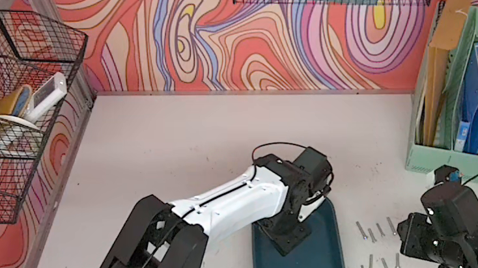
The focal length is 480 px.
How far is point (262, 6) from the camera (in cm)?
108.0
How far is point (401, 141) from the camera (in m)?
1.130
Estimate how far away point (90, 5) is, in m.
1.063
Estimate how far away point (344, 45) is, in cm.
116.8
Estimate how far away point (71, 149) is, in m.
1.168
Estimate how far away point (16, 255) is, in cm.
97.8
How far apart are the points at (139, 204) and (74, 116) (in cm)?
80.0
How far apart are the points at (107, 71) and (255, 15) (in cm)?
41.8
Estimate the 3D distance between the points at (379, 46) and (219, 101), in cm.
43.8
